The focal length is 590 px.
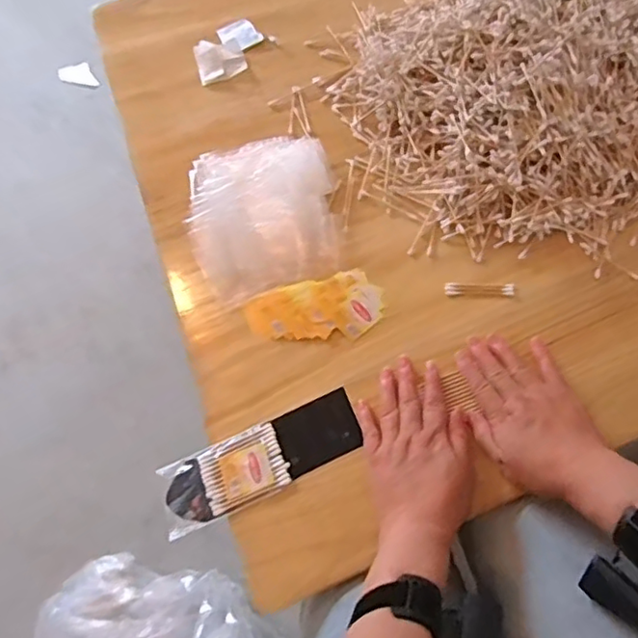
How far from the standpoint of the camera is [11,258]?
136.5cm

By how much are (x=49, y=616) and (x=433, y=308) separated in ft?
2.575

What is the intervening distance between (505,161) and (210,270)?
33.2 cm

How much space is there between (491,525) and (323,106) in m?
0.509

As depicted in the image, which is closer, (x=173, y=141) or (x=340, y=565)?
(x=340, y=565)

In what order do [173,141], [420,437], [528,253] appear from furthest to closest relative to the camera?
[173,141], [528,253], [420,437]

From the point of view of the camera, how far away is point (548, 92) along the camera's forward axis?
573 mm

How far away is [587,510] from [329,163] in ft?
1.460

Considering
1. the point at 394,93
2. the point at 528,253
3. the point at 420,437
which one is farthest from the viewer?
the point at 394,93

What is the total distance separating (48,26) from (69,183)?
19.41 inches

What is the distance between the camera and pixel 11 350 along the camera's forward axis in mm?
1284

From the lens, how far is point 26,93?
1.556m

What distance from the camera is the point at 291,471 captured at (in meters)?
0.570

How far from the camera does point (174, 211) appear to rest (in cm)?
70.9

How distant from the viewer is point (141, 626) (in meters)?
0.951

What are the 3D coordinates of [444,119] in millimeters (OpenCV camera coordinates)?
(143, -225, 643)

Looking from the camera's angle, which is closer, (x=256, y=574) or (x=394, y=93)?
(x=256, y=574)

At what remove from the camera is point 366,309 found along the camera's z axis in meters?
0.614

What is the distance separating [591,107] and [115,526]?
103.2 centimetres

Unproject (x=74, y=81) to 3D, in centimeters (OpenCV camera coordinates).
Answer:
(-56.0, -57.1, 153.5)

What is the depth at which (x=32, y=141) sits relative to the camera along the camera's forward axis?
1.497 m

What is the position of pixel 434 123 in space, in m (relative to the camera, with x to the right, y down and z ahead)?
(0.133, -0.223, 0.654)
